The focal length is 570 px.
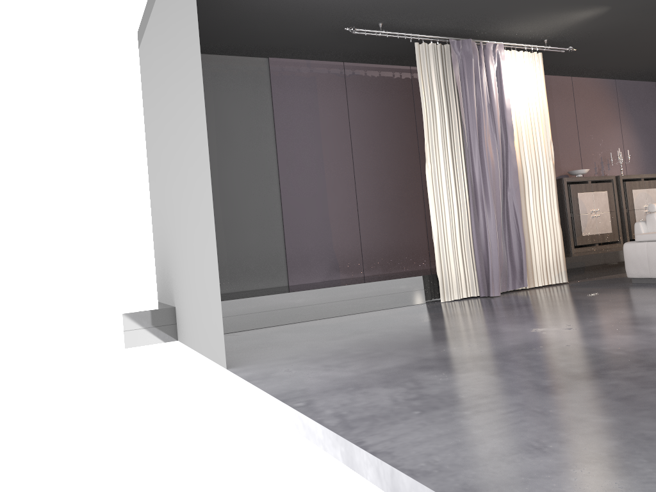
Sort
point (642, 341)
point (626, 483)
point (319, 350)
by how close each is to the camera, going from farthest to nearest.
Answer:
point (319, 350) → point (642, 341) → point (626, 483)

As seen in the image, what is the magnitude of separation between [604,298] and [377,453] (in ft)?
13.3

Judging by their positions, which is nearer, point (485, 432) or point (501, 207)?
point (485, 432)

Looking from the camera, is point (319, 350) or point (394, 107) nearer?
point (319, 350)

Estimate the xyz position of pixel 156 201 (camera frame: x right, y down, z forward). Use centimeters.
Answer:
(-170, -16, 562)

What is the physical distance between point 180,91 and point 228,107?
223cm

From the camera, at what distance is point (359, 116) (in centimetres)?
717

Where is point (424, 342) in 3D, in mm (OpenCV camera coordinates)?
(652, 841, 3835)

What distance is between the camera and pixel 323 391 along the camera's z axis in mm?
2779

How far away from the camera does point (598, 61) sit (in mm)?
8171

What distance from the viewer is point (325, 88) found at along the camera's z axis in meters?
7.00

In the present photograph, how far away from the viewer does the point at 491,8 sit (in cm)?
587

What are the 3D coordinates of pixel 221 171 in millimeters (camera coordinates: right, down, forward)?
(-1191, -524, 6377)

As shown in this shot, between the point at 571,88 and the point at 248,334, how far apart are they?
6.65 metres

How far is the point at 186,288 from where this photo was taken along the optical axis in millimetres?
4523

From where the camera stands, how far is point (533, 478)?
159cm

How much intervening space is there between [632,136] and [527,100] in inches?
142

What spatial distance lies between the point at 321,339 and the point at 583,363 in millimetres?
2018

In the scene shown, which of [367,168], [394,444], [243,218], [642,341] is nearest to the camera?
[394,444]

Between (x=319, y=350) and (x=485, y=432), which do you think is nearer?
(x=485, y=432)

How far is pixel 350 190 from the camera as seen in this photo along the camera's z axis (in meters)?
7.02

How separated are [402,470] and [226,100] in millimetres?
5370

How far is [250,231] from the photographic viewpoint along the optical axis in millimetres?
6454
